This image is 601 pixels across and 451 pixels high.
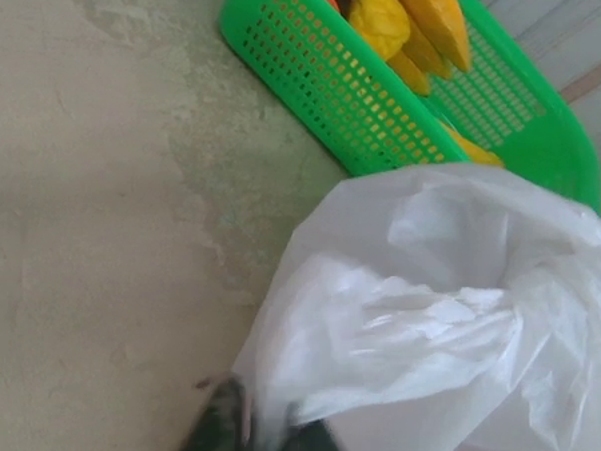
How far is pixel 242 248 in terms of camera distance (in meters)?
0.329

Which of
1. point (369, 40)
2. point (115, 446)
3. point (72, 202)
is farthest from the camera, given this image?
point (369, 40)

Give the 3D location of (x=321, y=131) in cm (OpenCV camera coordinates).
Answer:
(1.6, -7.4, 41.4)

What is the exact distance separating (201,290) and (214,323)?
0.020 meters

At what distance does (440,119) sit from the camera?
573 millimetres

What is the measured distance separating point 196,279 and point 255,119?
0.150m

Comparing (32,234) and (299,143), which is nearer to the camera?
(32,234)

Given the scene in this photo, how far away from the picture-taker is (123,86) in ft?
1.075

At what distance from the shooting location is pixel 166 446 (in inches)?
9.64

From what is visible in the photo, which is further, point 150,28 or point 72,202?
point 150,28

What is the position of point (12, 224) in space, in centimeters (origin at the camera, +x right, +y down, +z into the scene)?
(-14.2, 0.0, 24.3)

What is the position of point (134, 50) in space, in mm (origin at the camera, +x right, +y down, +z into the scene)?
(-115, -121, 348)

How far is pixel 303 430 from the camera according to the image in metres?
0.076

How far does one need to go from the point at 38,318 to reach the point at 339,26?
0.808 feet

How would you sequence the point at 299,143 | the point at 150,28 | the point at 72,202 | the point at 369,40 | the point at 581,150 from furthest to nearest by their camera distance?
1. the point at 581,150
2. the point at 369,40
3. the point at 299,143
4. the point at 150,28
5. the point at 72,202

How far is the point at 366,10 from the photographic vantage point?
45.5 cm

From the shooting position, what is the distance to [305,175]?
40.1 centimetres

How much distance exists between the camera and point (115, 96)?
0.319m

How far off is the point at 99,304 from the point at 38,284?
0.102 feet

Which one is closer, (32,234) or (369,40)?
(32,234)

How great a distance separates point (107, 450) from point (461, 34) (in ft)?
1.441

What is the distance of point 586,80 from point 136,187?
2.366ft

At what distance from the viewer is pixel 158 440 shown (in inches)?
9.58
